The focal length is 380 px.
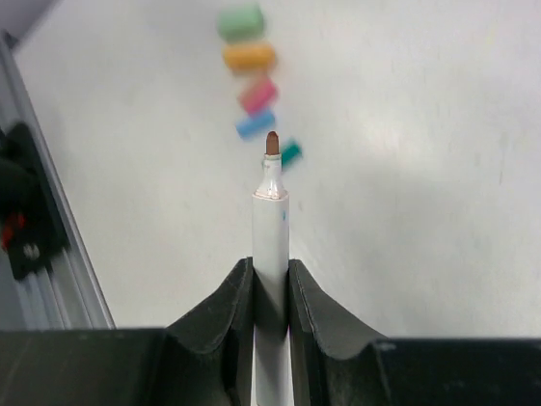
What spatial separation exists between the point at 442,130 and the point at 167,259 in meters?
0.229

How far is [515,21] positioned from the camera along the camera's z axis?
0.786 feet

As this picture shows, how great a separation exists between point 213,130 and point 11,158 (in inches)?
10.94

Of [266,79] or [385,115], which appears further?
[266,79]

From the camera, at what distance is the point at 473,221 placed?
0.723 ft

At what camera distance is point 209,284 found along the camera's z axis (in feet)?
0.948

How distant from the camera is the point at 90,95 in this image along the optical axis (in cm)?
42.6

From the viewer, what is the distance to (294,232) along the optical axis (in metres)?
0.269

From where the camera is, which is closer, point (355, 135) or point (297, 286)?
point (297, 286)

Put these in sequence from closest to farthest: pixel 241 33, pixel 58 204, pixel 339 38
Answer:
pixel 339 38
pixel 241 33
pixel 58 204

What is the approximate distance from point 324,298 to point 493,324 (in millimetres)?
154

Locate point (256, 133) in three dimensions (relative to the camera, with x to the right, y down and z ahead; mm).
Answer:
(-12, -56, 306)

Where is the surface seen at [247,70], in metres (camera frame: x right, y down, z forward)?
(-0.020, -0.114, 0.328)

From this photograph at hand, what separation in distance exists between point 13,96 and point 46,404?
583 mm

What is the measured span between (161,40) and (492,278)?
14.51 inches

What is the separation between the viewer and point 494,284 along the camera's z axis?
0.207m

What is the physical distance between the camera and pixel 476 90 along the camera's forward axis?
0.785 ft

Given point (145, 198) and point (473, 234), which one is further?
point (145, 198)

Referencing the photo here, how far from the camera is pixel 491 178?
0.222 m

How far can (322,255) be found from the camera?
25.6cm

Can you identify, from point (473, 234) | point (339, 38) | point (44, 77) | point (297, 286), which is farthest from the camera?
point (44, 77)

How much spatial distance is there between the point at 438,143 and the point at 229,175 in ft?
0.513

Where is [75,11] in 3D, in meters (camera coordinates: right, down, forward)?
(-0.254, -0.250, 0.493)
